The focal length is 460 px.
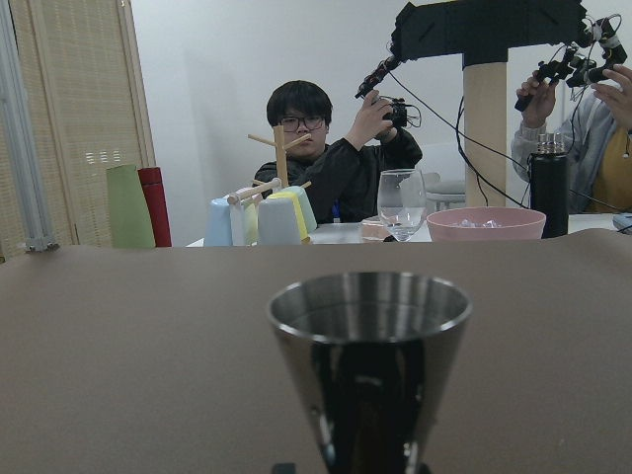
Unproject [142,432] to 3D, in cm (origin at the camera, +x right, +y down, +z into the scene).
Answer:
(-9.8, 10.9, 26.0)

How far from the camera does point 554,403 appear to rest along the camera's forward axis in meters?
0.26

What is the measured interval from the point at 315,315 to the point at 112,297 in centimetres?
44.2

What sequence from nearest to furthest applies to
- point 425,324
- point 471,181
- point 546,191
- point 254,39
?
point 425,324 < point 546,191 < point 471,181 < point 254,39

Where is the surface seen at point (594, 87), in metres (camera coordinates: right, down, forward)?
(0.706, -0.387, 1.160)

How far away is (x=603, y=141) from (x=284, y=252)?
1254 millimetres

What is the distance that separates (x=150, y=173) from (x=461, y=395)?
73.0cm

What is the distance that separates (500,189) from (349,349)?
116.5cm

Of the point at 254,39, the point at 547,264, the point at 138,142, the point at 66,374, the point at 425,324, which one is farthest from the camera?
the point at 254,39

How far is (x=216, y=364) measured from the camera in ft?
1.09

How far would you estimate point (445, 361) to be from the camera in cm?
10.0

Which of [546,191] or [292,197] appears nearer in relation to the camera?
[292,197]

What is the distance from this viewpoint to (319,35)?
2.42 m

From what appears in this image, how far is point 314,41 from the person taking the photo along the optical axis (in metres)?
2.43

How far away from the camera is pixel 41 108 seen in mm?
1428

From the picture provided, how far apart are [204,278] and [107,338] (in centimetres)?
16.4

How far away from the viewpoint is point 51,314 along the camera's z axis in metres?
0.46

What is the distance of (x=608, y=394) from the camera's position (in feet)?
0.85

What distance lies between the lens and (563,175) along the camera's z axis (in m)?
0.89

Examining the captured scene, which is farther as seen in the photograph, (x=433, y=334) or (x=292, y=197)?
(x=292, y=197)

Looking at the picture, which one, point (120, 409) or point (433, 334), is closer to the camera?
point (433, 334)

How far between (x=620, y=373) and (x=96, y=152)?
5.725 feet

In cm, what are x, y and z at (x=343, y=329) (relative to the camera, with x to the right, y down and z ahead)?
(0.7, 2.4, 12.4)
